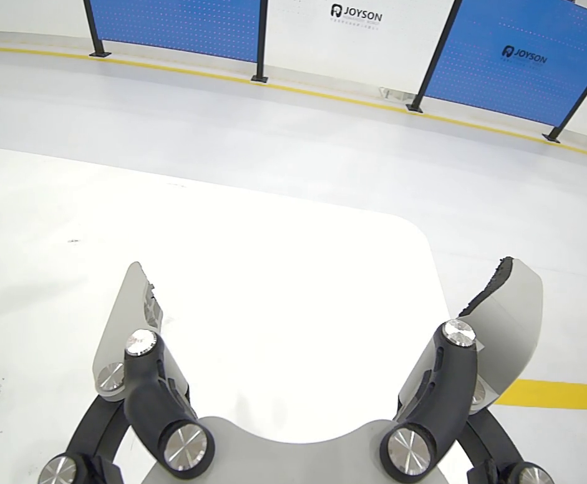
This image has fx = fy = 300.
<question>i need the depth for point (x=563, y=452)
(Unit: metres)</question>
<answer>0.87 metres</answer>
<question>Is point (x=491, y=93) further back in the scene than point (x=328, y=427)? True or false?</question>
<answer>true</answer>
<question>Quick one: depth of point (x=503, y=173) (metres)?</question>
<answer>2.09 metres</answer>
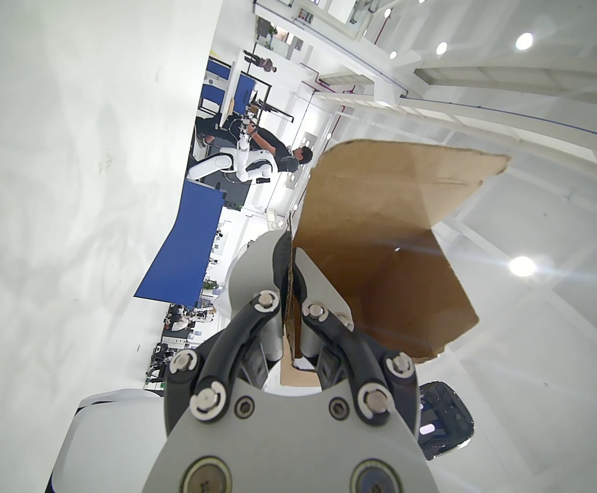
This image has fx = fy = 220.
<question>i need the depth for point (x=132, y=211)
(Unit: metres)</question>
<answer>0.30 metres</answer>
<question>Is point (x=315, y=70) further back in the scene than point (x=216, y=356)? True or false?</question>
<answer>true</answer>
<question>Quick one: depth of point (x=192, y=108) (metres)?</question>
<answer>0.46 metres</answer>
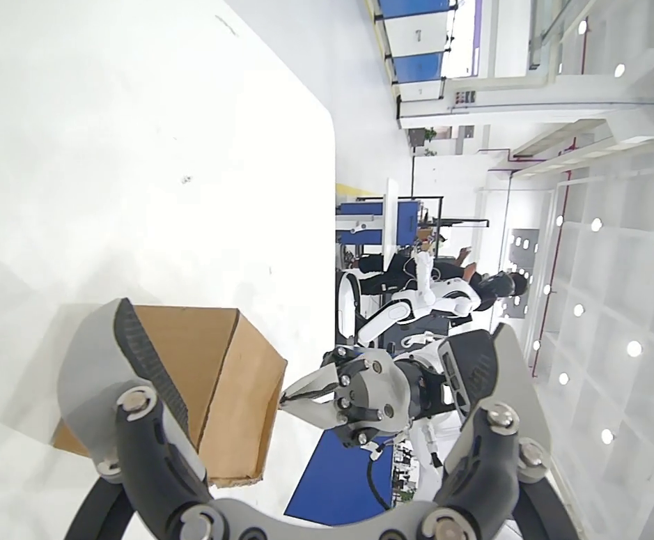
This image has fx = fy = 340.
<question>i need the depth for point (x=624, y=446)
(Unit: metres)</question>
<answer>4.39 metres</answer>
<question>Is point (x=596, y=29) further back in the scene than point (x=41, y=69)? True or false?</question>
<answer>true</answer>
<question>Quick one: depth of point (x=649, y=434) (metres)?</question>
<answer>3.95 metres</answer>
